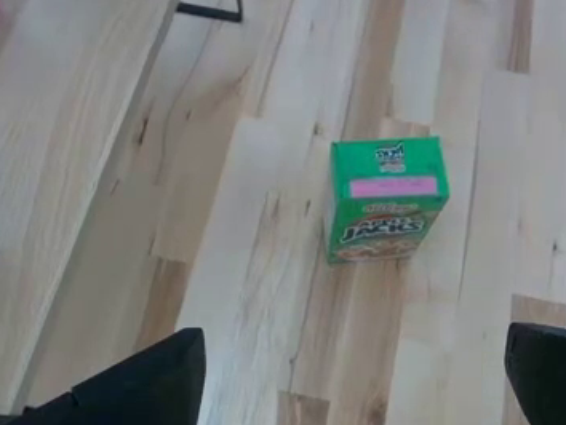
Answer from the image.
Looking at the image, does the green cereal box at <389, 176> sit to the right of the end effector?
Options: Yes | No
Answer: Yes
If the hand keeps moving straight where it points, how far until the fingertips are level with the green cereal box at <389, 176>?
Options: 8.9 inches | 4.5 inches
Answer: 8.9 inches
